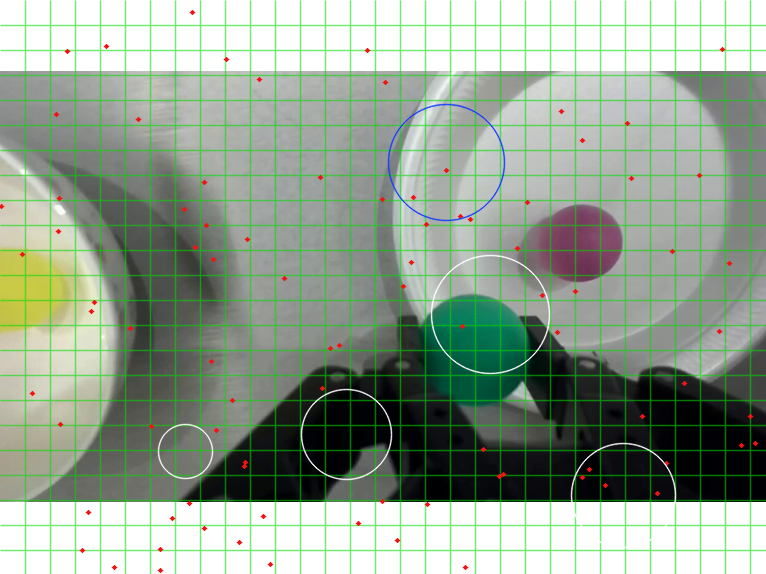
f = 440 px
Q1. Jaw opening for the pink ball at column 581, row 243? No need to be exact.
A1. Maybe 4 cm.

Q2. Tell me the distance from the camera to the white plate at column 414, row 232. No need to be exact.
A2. Close to 22 cm.

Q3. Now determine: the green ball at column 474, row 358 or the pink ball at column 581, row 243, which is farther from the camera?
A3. The pink ball lies farther out.

